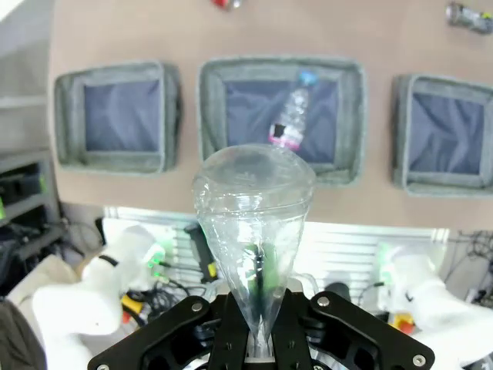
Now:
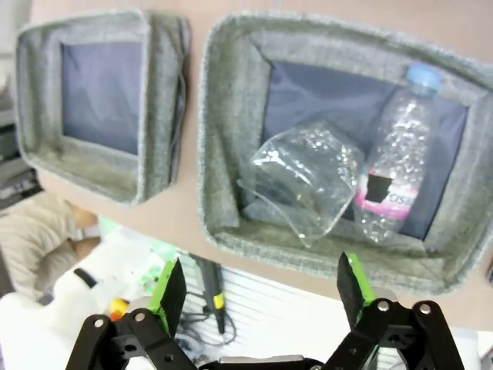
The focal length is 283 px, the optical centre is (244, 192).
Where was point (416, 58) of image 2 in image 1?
[300, 65]
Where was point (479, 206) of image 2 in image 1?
[356, 132]
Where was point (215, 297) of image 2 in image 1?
[209, 266]
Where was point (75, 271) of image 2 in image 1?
[100, 257]
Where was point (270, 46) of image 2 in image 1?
[225, 74]
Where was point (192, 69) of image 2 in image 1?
[182, 93]
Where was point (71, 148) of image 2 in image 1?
[94, 159]
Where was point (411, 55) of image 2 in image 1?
[298, 63]
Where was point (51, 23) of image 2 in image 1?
[83, 70]
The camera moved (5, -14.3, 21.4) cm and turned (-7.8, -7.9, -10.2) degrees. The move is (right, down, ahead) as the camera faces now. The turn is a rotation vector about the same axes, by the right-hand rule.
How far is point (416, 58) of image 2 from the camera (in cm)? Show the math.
In image 1: (300, 65)
Lens distortion: too large to triangulate
Estimated depth ≈ 19.5 cm
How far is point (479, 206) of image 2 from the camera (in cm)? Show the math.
In image 1: (356, 132)
Lens distortion: too large to triangulate
Estimated depth ≈ 21.3 cm
